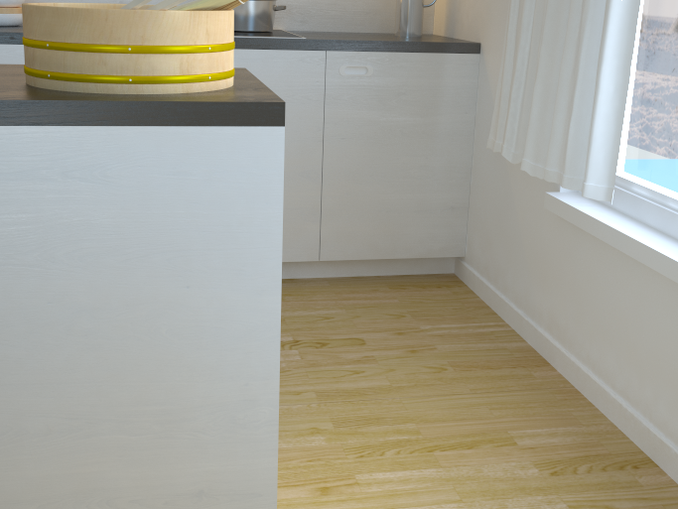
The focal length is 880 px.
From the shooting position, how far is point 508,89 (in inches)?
114

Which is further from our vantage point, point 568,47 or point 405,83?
point 405,83

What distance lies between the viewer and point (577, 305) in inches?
104

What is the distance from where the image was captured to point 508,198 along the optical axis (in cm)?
311

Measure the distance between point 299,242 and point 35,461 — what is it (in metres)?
1.96

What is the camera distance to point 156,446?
1546mm

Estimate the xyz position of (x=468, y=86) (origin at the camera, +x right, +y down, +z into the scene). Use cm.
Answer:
(50, -64, 335)

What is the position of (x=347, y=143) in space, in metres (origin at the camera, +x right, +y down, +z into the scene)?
(0.03, -0.42, 3.32)

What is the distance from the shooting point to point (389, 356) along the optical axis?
9.26ft

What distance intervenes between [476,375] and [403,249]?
2.92 feet

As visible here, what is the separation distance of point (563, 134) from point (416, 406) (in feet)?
2.84

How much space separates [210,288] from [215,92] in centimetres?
34

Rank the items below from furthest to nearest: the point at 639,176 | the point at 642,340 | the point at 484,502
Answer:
the point at 639,176 > the point at 642,340 > the point at 484,502

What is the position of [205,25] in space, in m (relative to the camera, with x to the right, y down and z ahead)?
(-0.23, -0.39, 1.48)

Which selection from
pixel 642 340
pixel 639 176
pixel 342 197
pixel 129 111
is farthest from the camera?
pixel 342 197

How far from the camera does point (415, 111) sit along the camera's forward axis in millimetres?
3336

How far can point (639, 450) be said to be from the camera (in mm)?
2304

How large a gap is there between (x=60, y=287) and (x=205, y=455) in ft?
1.31

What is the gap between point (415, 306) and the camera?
3.28m

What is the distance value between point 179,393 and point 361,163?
76.9 inches

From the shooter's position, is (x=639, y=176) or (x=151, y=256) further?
(x=639, y=176)

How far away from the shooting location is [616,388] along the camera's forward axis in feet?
7.98

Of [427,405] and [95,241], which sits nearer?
[95,241]
